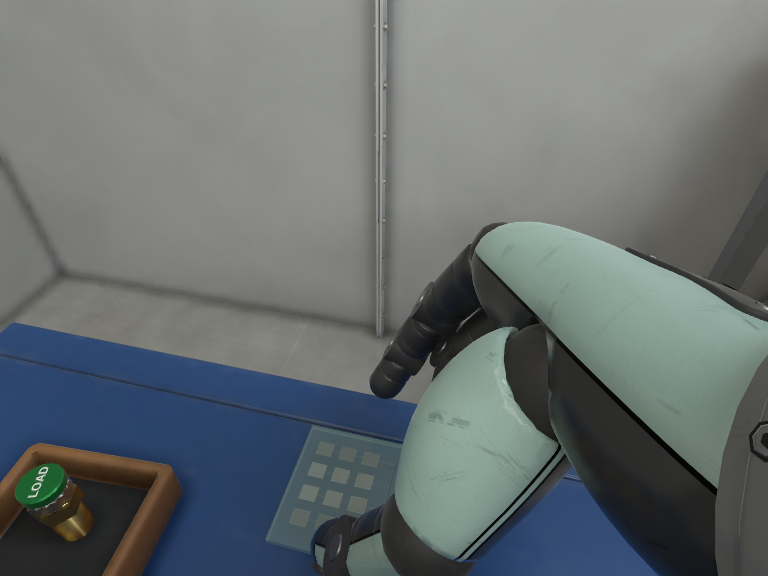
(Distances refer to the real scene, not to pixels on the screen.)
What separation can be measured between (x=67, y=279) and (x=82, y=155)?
0.516m

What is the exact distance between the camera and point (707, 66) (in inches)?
33.44

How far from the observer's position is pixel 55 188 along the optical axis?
4.617 feet

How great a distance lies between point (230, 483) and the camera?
7.81 inches

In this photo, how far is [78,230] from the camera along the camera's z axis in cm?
149.7

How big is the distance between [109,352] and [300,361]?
3.701 feet

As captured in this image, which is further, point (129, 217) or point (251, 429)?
point (129, 217)

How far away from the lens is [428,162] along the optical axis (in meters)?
1.085

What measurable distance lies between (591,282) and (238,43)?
3.649 feet

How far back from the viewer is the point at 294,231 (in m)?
1.298

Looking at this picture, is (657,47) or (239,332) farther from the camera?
(239,332)

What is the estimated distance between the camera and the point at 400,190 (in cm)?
114.5

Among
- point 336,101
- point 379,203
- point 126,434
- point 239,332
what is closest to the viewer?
point 126,434

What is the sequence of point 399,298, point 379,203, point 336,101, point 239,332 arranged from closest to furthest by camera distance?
point 336,101 → point 379,203 → point 399,298 → point 239,332

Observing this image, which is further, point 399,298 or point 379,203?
point 399,298

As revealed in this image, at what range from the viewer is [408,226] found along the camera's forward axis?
3.947ft

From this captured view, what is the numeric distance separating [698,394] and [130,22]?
1.277 m

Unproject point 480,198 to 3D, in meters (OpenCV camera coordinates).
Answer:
(0.217, -0.201, 1.110)

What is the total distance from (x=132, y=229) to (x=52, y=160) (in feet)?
0.860

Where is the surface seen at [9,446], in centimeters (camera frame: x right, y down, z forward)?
(-15.9, 6.7, 21.0)

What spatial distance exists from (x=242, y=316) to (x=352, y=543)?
143.8 centimetres

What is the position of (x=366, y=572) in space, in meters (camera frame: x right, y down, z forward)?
(-0.004, 0.068, 0.118)

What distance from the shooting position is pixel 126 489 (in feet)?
0.625
